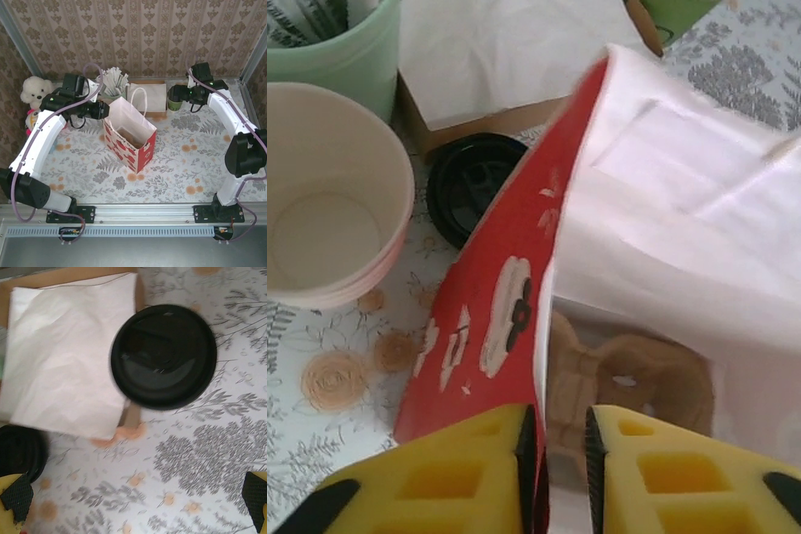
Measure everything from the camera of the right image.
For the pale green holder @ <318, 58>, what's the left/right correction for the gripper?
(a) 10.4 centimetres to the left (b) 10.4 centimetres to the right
a
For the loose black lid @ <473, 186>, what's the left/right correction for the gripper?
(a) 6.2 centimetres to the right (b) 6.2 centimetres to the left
b
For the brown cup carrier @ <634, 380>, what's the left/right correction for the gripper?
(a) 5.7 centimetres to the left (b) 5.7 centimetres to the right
b
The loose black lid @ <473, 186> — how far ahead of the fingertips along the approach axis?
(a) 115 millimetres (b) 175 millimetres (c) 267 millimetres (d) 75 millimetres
c
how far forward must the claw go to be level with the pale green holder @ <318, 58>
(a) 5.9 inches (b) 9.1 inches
a
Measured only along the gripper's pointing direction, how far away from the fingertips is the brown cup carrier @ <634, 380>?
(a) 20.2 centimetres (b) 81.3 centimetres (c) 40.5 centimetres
a
